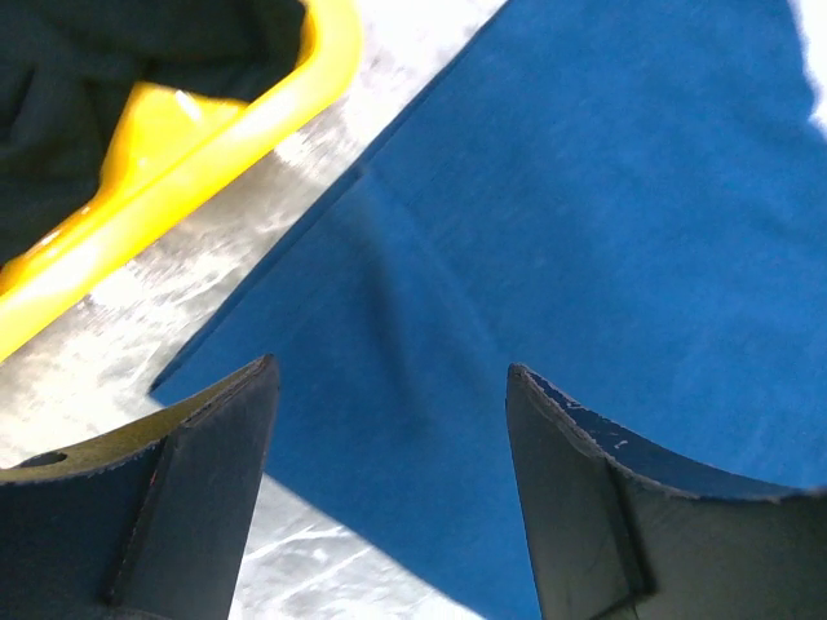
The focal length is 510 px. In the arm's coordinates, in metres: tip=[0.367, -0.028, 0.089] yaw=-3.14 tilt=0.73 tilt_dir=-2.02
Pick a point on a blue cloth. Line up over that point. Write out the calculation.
Blue cloth: at (592, 209)
Spot straight below the gripper: (338, 317)
Gap right in the picture ≈ 0.124 m
Gap up in the picture ≈ 0.045 m
Picture right, in the arm's axes = (cos(yaw), sin(yaw)) = (cos(-3.14), sin(-3.14)) = (-1.000, -0.002)
Picture up, in the arm's axes = (-sin(yaw), cos(yaw)) = (0.002, -1.000)
Move = gap right × picture right + gap up × picture up = 0.124 × (-1.000, -0.002) + 0.045 × (0.002, -1.000) = (-0.124, -0.045) m
New position = tip + move = (0.367, -0.028) + (-0.124, -0.045) = (0.243, -0.073) m
Length of the move = √((-0.124)² + (-0.045)²) = 0.132 m
Lined up before moving (within 0.02 m)? 0.132 ≥ 0.02, so no
